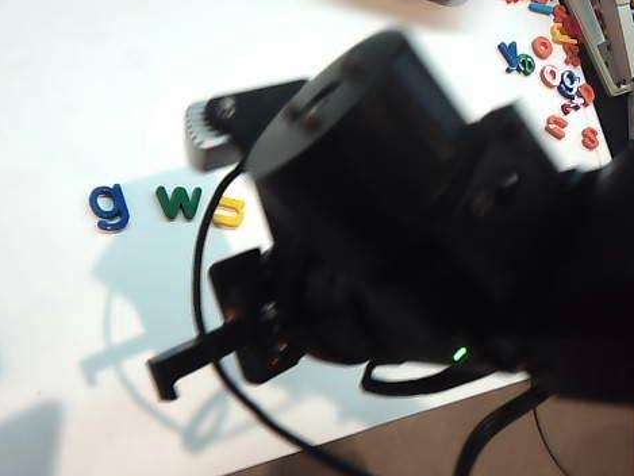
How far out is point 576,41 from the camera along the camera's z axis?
0.69 m

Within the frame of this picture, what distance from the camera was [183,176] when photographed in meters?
0.47

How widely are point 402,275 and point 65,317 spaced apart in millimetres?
316

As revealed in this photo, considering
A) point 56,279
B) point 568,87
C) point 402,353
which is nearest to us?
point 402,353

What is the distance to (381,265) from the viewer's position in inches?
6.48

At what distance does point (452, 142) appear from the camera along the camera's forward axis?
161mm

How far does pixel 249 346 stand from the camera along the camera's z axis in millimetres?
269

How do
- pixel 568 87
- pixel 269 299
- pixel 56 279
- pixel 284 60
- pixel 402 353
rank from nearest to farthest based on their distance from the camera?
pixel 402 353 < pixel 269 299 < pixel 56 279 < pixel 284 60 < pixel 568 87

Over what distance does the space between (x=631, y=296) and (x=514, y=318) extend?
0.04 metres

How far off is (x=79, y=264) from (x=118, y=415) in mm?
105

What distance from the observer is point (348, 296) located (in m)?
0.23

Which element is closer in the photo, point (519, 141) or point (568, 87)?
point (519, 141)

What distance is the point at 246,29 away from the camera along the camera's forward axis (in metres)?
0.53

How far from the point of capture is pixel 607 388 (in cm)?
14.6

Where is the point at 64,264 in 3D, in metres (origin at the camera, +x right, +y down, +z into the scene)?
(-0.169, 0.018, 0.425)

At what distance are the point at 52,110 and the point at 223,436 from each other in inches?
10.22

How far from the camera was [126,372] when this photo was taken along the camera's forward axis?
42.1 centimetres

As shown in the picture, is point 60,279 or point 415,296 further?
point 60,279

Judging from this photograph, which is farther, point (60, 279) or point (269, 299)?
point (60, 279)

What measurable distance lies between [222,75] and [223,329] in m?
0.30

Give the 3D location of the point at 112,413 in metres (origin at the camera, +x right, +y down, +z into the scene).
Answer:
(-0.134, 0.116, 0.411)

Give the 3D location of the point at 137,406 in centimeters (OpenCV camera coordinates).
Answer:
(-12.0, 11.3, 41.7)

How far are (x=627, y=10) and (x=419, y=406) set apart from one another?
0.49 meters
